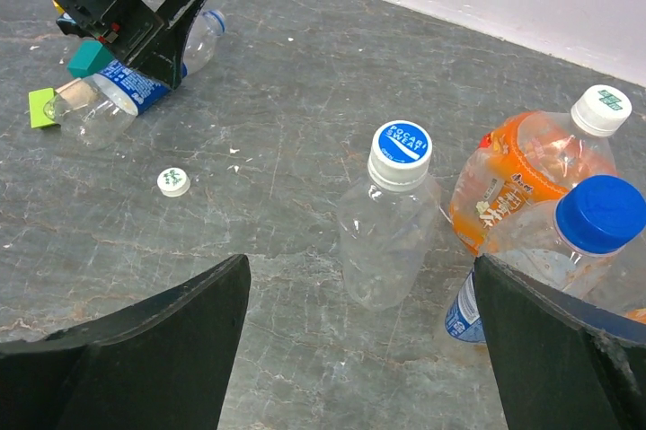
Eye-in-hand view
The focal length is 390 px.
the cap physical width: 30 millimeters.
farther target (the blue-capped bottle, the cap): The cap.
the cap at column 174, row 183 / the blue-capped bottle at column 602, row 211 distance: 380 millimeters.
